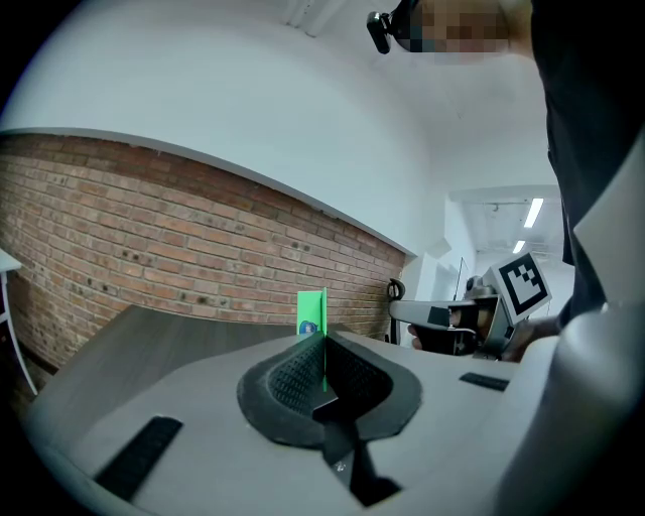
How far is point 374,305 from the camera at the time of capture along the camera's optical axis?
118.8 cm

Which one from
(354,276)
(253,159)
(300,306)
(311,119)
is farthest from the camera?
(354,276)

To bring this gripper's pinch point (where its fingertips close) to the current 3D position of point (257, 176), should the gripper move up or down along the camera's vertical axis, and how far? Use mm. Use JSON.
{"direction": "up", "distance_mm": 384}

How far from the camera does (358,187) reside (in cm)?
81.4

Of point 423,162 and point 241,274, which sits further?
point 423,162

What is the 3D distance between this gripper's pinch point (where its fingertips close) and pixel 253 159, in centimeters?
65.7

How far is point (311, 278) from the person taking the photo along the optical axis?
85.7cm

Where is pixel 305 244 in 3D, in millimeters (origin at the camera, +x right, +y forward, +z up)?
(-92, 820, 64)

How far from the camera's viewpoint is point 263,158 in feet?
1.74

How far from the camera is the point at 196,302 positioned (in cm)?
53.9

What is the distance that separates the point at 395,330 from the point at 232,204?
1.14 m

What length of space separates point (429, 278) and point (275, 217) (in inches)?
60.03

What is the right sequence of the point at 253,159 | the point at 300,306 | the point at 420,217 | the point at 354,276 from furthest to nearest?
the point at 420,217 > the point at 354,276 > the point at 253,159 > the point at 300,306

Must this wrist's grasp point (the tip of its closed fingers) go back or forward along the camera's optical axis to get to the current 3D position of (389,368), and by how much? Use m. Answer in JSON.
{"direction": "back", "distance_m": 0.051}

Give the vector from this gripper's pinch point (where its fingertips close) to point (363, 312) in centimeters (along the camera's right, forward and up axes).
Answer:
(30.9, 101.1, -39.0)

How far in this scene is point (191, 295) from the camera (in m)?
0.53

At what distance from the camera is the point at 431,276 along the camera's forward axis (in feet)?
4.54

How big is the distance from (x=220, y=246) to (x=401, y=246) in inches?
47.24

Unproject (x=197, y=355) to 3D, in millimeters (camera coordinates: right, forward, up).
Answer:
(-395, 344, -313)

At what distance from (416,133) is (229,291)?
2.22 metres

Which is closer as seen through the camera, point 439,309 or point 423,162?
point 439,309

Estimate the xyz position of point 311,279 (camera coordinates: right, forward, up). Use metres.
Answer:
(-0.062, 0.857, -0.135)

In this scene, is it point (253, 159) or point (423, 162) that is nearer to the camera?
point (253, 159)

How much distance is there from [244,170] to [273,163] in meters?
0.12

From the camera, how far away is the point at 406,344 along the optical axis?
111.5cm

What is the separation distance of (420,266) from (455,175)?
103.9cm

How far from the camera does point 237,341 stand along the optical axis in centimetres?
50.6
